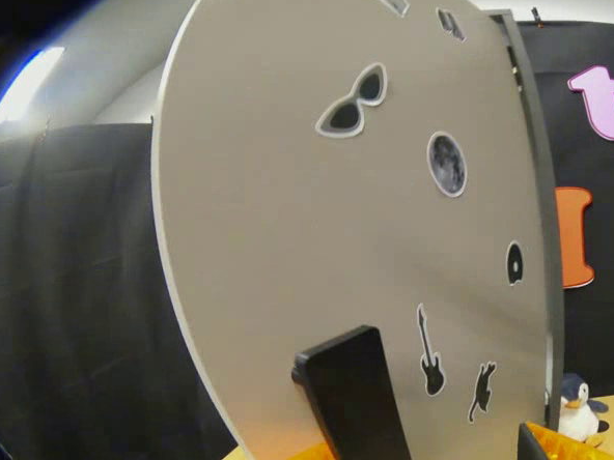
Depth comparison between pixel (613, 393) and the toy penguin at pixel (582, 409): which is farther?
pixel (613, 393)

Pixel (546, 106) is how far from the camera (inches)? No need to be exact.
24 inches

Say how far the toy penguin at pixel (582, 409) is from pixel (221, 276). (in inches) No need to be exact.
29 inches

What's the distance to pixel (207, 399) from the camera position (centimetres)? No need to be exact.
108 centimetres

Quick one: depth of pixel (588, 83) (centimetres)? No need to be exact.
55 centimetres

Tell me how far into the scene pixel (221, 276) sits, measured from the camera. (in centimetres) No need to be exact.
11 centimetres

